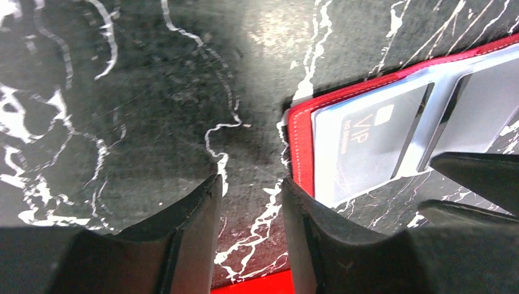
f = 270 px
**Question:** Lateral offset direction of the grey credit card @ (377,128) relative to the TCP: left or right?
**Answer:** right

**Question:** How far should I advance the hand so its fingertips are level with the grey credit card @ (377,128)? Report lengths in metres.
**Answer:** 0.021

